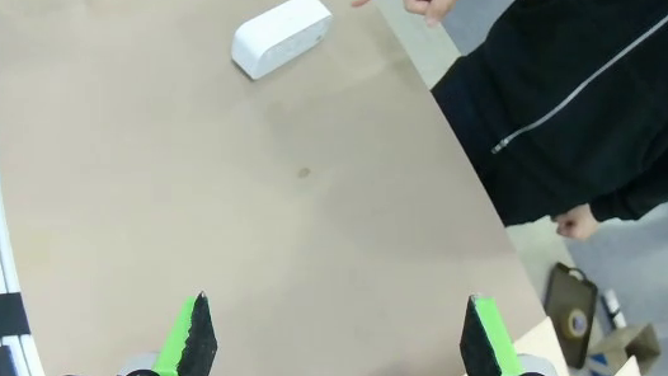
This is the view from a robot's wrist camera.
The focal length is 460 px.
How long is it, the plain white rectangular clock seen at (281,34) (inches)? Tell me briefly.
The longest measurement of the plain white rectangular clock seen at (281,34) is around 5.7 in.
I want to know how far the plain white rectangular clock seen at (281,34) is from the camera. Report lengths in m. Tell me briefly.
The plain white rectangular clock seen at (281,34) lies at roughly 0.551 m from the camera.
